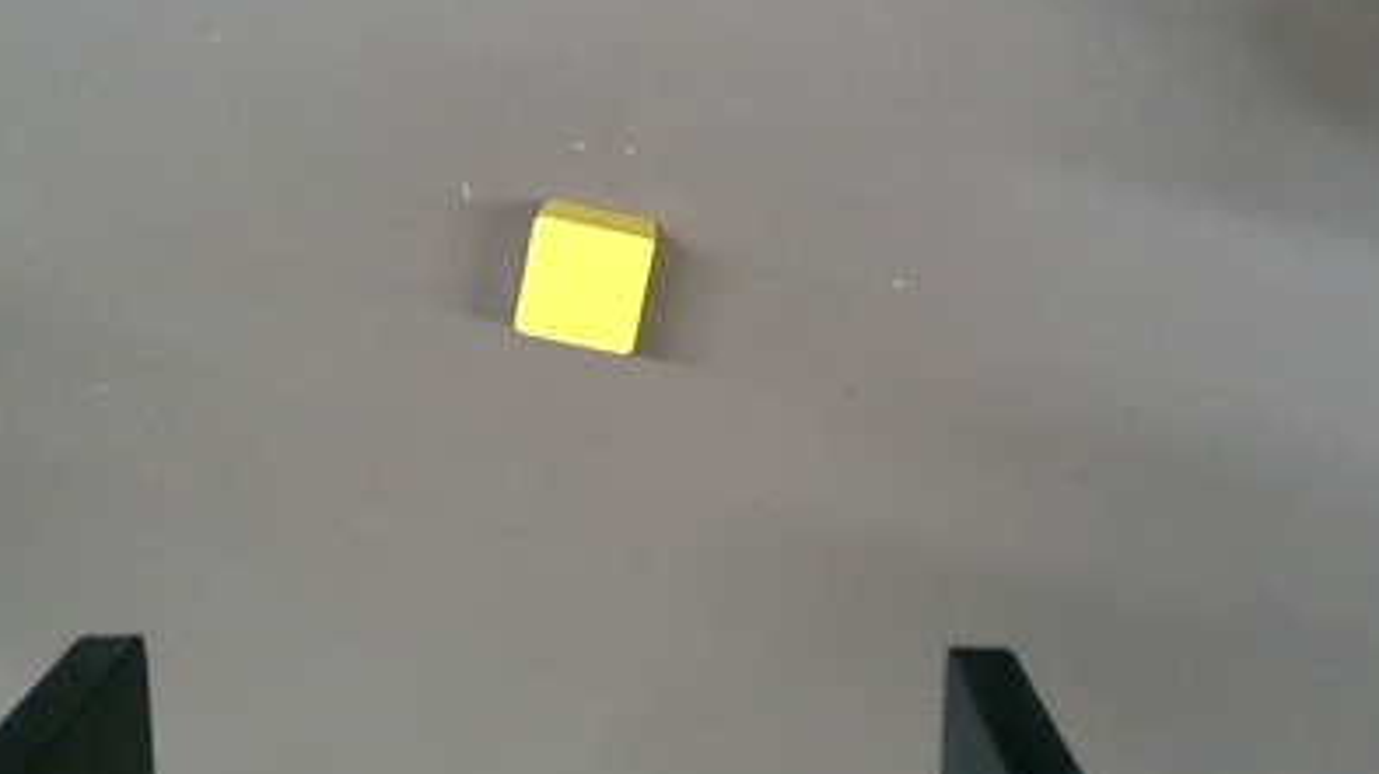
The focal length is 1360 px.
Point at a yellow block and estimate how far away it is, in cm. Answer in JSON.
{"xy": [589, 260], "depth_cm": 54.9}
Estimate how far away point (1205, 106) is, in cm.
57.4
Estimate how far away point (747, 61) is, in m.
0.580
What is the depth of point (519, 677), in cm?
62.5
